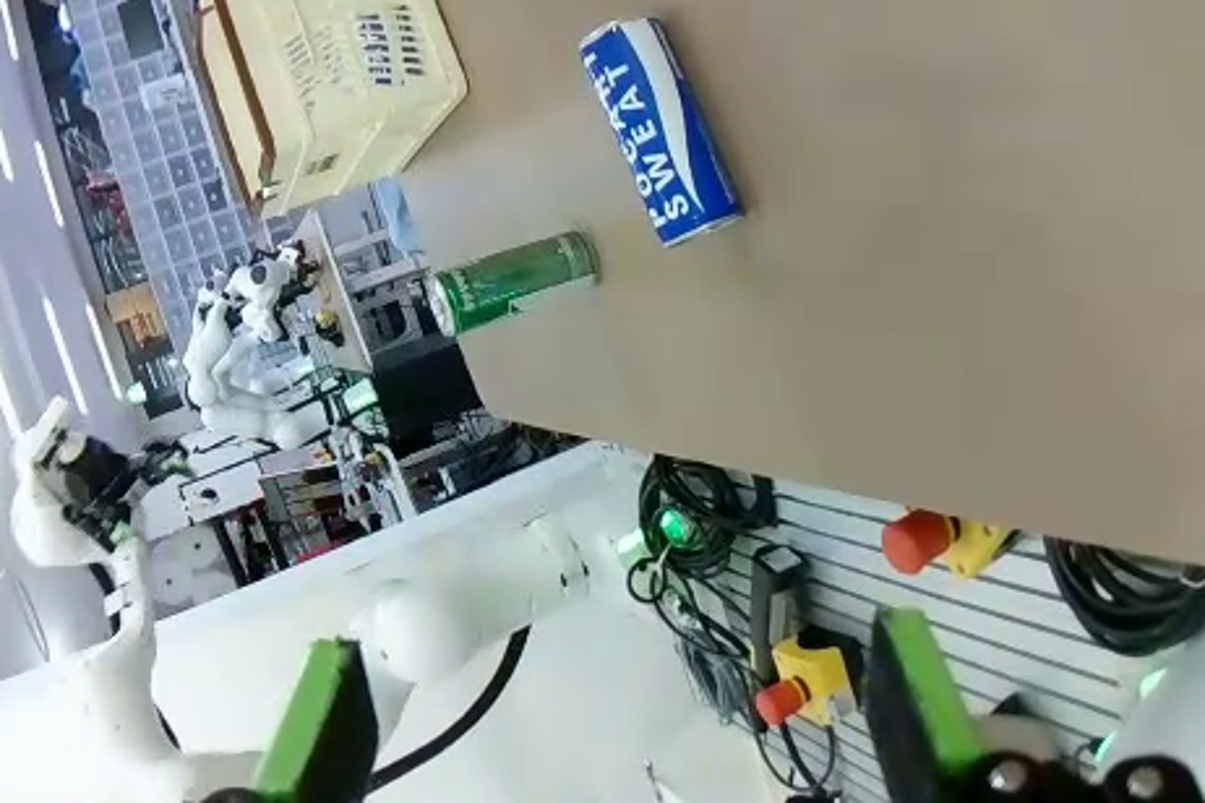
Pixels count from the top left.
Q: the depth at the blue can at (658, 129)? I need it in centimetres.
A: ~51.1 cm
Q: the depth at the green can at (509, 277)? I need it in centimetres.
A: ~72.0 cm
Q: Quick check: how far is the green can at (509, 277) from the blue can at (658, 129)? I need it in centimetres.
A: ~23.8 cm
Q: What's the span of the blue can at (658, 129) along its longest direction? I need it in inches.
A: ~5.0 in
